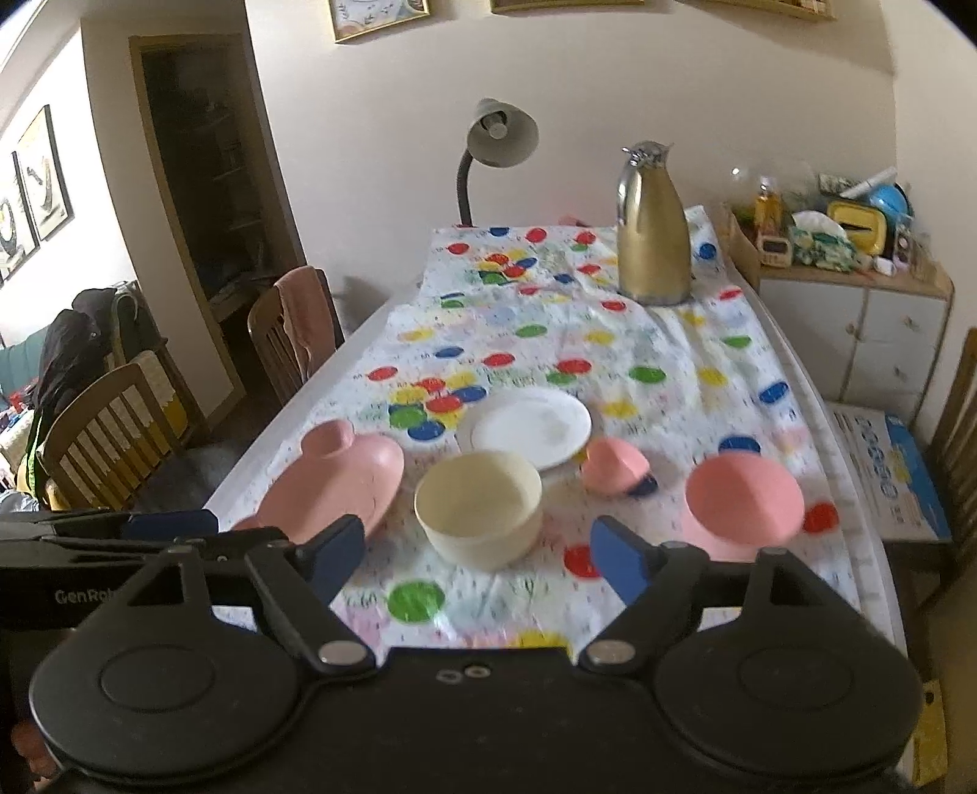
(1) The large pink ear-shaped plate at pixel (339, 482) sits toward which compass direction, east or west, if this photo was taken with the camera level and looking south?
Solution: east
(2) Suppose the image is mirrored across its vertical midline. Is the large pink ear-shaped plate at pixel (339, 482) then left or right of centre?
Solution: right
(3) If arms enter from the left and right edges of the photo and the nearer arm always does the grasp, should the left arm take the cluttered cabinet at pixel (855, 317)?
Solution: no
